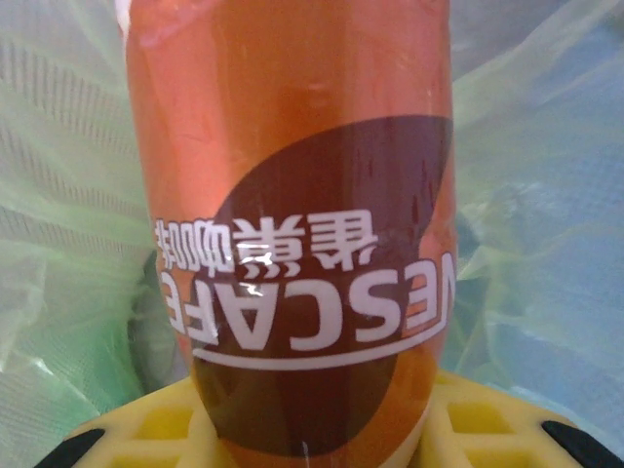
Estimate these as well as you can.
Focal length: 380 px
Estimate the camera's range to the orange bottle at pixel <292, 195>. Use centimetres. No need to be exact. Approx. 5 centimetres
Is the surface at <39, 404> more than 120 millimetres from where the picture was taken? Yes
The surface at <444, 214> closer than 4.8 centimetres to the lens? No
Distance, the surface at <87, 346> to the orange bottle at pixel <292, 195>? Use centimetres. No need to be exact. Approx. 24 centimetres
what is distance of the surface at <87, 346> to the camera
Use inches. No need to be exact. Approx. 9 inches
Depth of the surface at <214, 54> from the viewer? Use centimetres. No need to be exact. Approx. 5 centimetres
